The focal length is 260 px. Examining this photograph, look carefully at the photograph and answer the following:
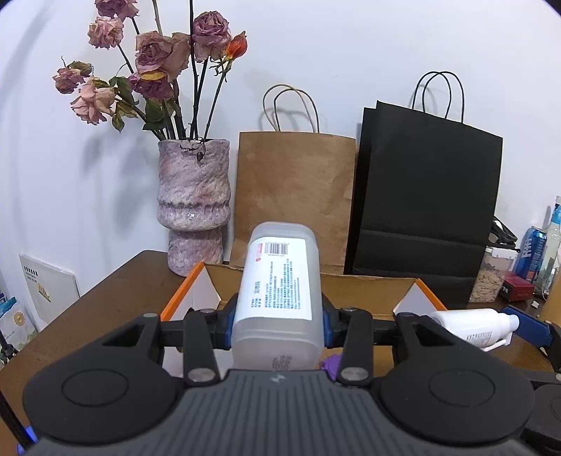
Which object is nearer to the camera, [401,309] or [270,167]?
[401,309]

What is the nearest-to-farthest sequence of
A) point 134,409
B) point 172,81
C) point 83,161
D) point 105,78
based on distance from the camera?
point 134,409 < point 172,81 < point 105,78 < point 83,161

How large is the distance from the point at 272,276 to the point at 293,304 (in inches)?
0.73

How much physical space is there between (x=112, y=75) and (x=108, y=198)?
30.8cm

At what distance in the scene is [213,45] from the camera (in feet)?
0.846

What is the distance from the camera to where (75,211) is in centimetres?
57.2

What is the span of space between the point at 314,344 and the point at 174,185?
356 mm

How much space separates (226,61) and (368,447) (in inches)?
12.00

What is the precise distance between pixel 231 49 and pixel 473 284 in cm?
53.1

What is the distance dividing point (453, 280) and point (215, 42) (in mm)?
522

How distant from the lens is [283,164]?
42.6 centimetres

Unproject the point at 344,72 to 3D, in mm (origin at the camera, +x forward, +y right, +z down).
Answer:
(412, 121, -300)

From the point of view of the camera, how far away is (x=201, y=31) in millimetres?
240

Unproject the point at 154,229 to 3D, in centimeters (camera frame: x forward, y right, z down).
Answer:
(55.6, -28.7, -0.9)

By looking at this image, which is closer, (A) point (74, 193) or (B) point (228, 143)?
(B) point (228, 143)

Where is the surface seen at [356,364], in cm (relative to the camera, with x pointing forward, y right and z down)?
(6.4, 2.2, 3.6)

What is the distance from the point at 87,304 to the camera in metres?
0.321

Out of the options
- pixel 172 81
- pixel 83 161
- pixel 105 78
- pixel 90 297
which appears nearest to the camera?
pixel 172 81

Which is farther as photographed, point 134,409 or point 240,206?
point 240,206

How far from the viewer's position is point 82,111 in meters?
0.263

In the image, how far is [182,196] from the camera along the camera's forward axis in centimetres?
38.4

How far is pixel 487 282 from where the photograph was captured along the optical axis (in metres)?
0.393

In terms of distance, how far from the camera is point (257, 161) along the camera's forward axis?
17.40 inches
